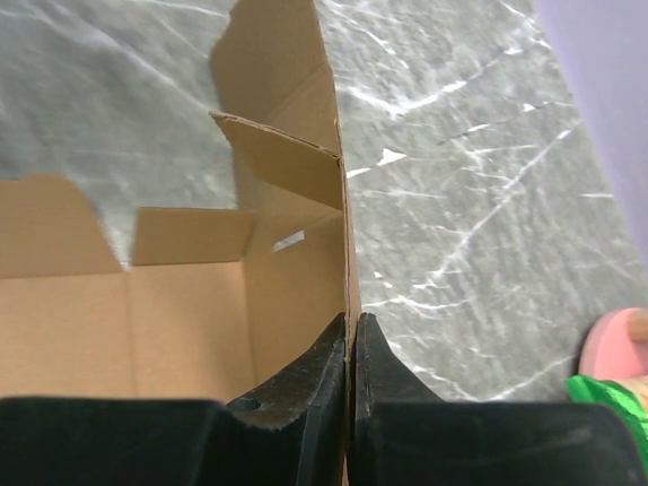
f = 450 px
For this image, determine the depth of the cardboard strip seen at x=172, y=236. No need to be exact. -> I'd estimate 9 inches.
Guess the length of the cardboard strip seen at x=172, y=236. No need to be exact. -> About 2 inches, I think.
